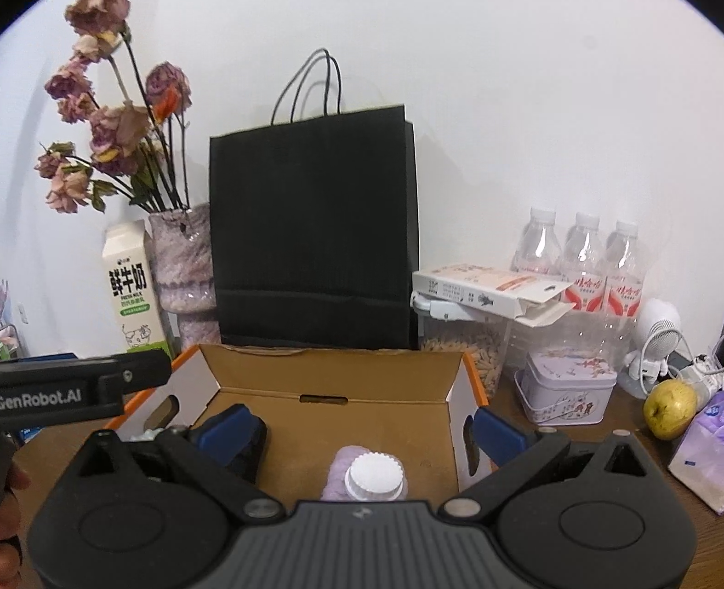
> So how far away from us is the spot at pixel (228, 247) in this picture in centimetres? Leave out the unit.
40.0
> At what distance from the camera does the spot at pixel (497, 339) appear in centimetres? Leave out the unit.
35.3
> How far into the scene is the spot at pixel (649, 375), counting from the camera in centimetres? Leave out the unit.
34.0
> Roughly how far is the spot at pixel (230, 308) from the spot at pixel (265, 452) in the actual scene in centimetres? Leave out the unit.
19.5
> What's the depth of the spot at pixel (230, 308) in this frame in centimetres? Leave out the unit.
42.1
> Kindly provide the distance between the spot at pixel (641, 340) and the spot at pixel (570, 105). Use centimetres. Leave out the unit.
32.1
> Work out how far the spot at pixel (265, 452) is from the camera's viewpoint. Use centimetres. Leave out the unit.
30.8
